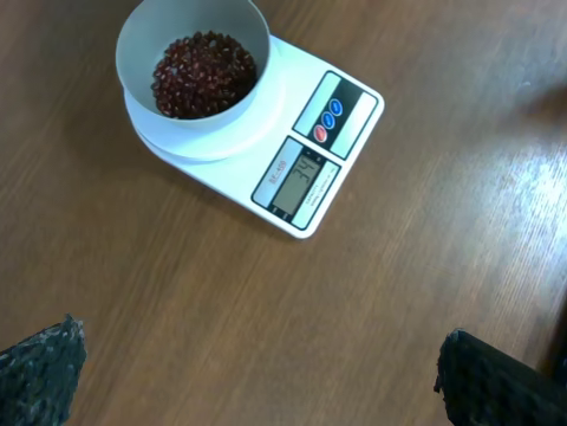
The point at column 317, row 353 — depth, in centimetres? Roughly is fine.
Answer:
It's 33 centimetres away.
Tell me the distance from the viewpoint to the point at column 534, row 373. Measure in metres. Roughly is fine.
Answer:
Roughly 0.07 metres.
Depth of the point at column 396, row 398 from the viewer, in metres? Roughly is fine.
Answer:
Close to 0.32 metres.
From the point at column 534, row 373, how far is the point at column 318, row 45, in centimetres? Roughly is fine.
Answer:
They're about 37 centimetres apart.
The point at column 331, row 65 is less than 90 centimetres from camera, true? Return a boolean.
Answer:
True
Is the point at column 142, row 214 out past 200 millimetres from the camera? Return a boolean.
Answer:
True
